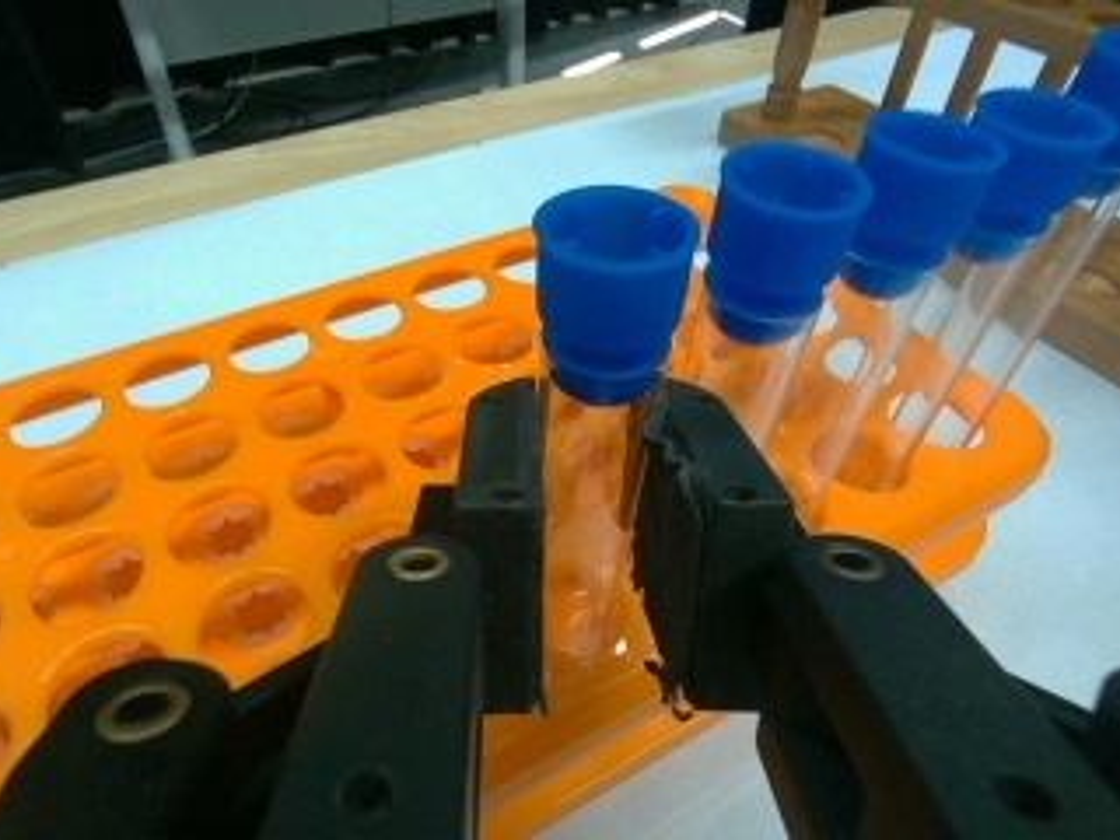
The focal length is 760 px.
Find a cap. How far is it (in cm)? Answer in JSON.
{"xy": [932, 159], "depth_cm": 8.5}
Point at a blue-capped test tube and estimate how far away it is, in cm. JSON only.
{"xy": [617, 236], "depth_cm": 7.8}
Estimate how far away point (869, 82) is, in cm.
40.3
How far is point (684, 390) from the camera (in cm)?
9.1
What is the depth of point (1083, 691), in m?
0.164
